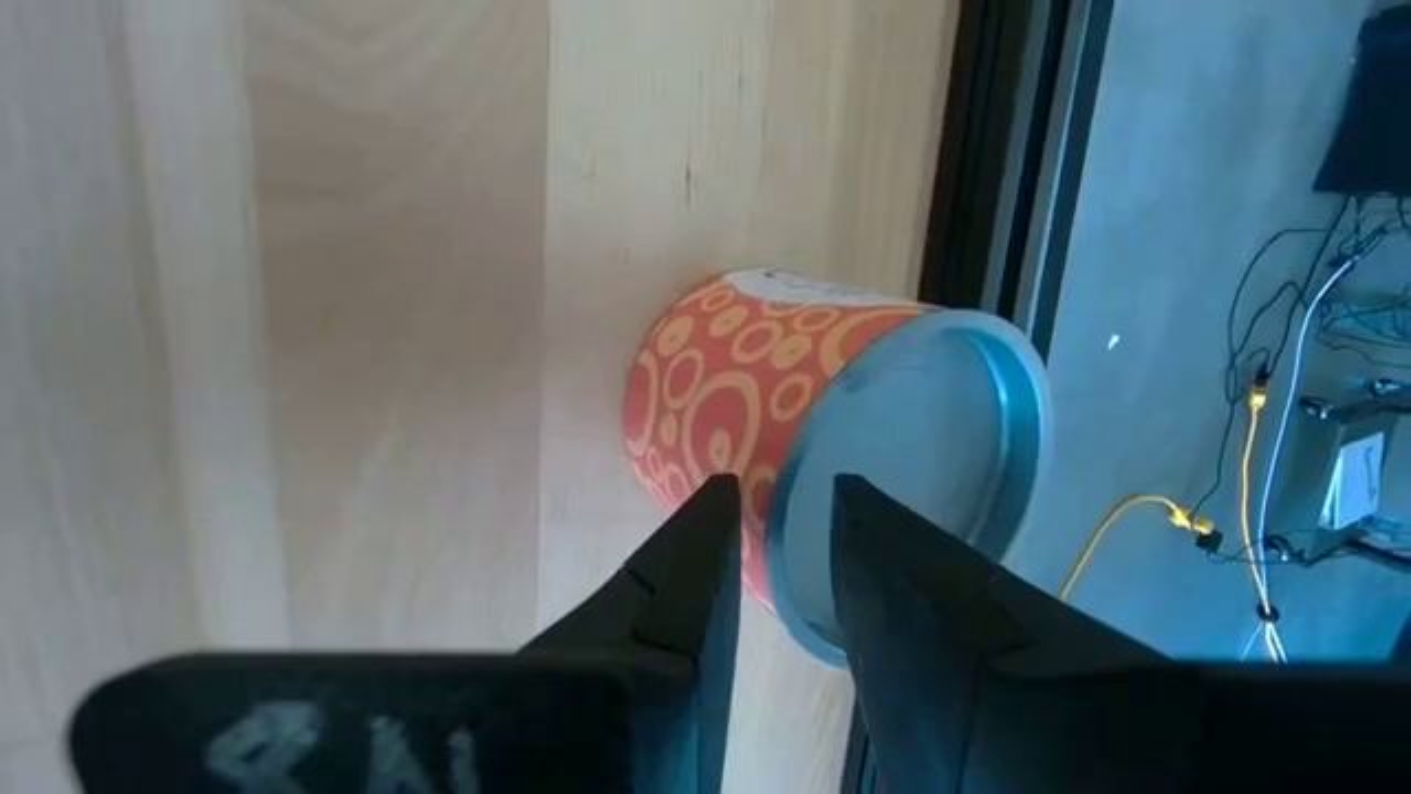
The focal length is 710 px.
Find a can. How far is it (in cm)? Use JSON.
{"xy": [805, 382], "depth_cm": 10.1}
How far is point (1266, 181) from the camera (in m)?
1.876
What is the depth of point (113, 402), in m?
0.104
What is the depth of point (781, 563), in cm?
10.0
